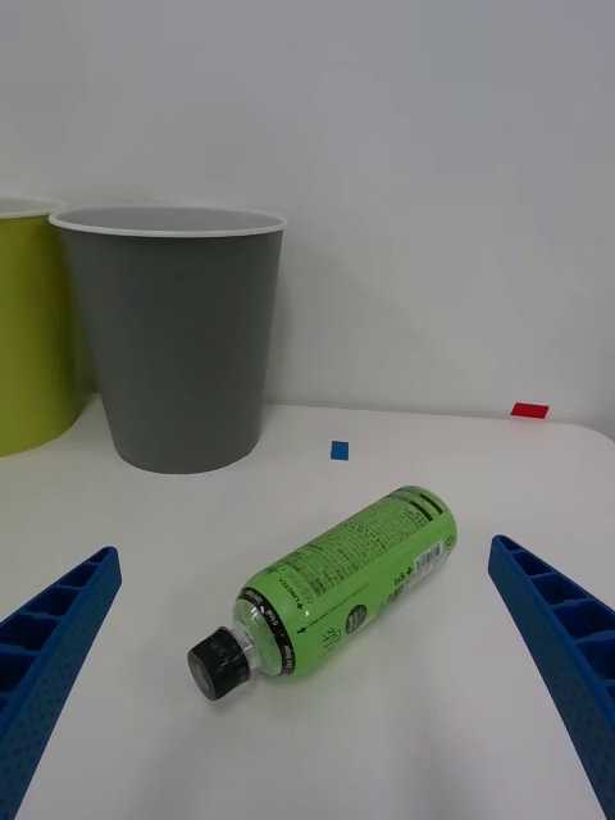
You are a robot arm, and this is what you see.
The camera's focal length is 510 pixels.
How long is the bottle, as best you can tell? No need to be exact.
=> 8 in
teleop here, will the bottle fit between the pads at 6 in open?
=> yes
